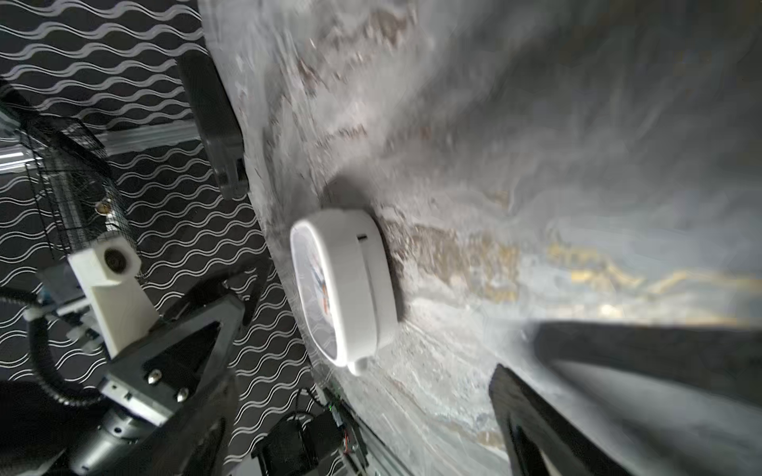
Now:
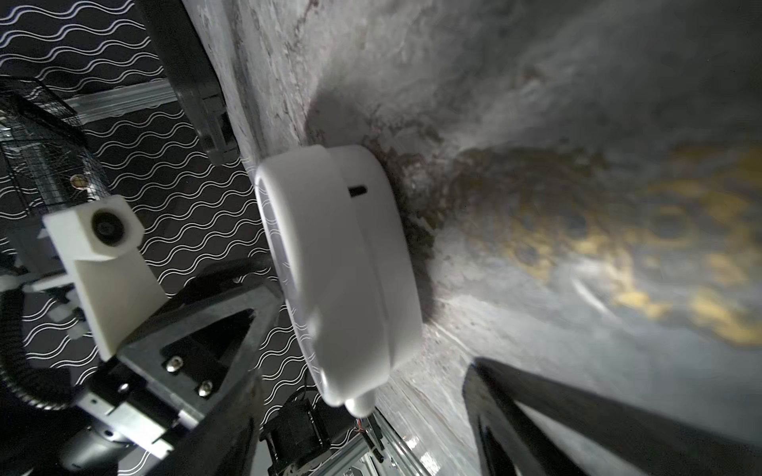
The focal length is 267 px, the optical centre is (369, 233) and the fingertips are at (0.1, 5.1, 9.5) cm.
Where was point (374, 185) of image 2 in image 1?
[371, 234]
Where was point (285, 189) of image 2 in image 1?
[326, 237]
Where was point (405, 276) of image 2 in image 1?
[388, 290]
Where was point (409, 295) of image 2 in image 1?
[390, 302]
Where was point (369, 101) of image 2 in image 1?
[370, 190]
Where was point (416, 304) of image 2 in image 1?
[394, 308]
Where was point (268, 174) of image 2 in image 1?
[313, 227]
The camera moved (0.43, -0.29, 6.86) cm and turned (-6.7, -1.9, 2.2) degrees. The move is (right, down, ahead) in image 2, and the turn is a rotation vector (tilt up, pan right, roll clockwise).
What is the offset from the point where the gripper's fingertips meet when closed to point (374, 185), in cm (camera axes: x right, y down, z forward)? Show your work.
In image 1: (371, 234)
Lens distortion: small, but non-square pixels can throw off triangulation
Depth ≈ 9.1 cm
Right of the camera = (x - centre x) · depth / focal length = (374 - 369) · 9.1 / 267 = 0.2 cm
Down from the camera = (y - centre y) · depth / focal length = (185 - 233) · 9.1 / 267 = -1.6 cm
From the fingertips = (right, down, depth) - fingertips = (0.2, -1.6, 9.1) - (0.1, 5.1, 9.5) = (0.1, -6.7, -0.4) cm
Between the fingers? no
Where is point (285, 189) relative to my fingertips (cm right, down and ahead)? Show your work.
In image 1: (326, 237)
Lens distortion: small
Corrected for the turn = (326, 237) rotated by (6.7, 1.9, -2.2) degrees = (334, 207)
Parallax in x = 334 - 285 = 49 px
Pixels from centre = 334 - 369 = -35 px
Depth = (focal length · move right - pixels from centre · move ahead) / parallax = (267 · 0.43 - (-35) · 6.86) / 49 = (114.81 - (-240.1)) / 49 = 354.91 / 49 = 7.2 cm
Right of the camera = (x - centre x) · depth / focal length = (285 - 369) · 7.2 / 267 = -2.3 cm
Down from the camera = (y - centre y) · depth / focal length = (189 - 233) · 7.2 / 267 = -1.2 cm
From the fingertips = (right, down, depth) - fingertips = (-2.3, -1.2, 7.2) - (0.1, 5.1, 9.5) = (-2.4, -6.3, -2.3) cm
Between the fingers? no
